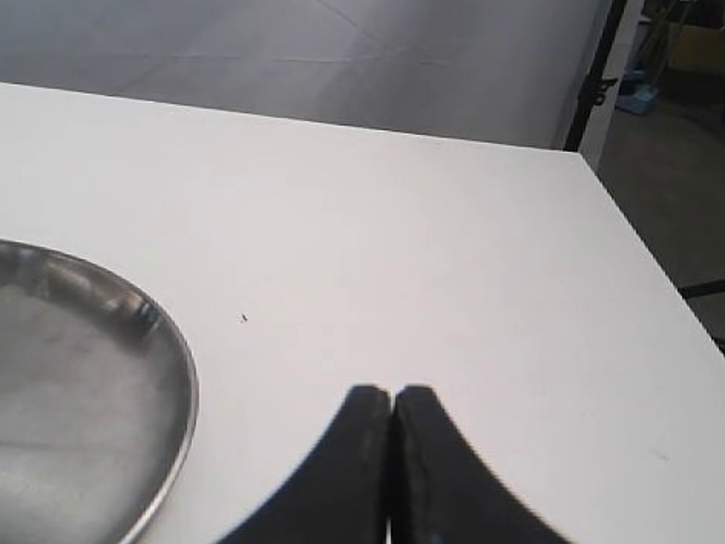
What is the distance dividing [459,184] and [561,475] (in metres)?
0.319

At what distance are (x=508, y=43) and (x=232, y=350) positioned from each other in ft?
2.635

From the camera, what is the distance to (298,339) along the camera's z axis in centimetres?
43.9

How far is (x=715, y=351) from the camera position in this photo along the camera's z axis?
19.70 inches

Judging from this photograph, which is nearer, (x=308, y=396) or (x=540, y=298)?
(x=308, y=396)

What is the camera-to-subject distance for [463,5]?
1.041 metres

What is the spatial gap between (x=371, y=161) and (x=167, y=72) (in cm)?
49.1

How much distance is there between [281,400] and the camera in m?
0.393

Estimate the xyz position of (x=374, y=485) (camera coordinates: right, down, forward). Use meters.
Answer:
(0.001, 0.024, 0.084)

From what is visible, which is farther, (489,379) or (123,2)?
(123,2)

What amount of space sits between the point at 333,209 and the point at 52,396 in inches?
10.60

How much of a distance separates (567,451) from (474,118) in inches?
31.52

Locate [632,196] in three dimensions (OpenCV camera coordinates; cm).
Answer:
(89.7, -25.0, 249.9)

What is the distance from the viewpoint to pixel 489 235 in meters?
0.584

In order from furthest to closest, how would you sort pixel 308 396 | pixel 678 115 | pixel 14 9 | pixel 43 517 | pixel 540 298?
pixel 678 115 → pixel 14 9 → pixel 540 298 → pixel 308 396 → pixel 43 517

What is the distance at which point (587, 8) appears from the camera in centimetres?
106.8

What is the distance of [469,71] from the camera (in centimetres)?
108.9

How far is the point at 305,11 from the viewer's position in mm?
1020

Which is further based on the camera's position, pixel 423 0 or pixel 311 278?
pixel 423 0

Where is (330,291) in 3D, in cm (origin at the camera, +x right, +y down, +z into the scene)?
(-2.1, 1.3, 48.5)

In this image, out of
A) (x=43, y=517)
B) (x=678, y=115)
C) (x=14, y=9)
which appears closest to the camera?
(x=43, y=517)

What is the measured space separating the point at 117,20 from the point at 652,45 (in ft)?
9.697

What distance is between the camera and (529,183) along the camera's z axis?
0.674m
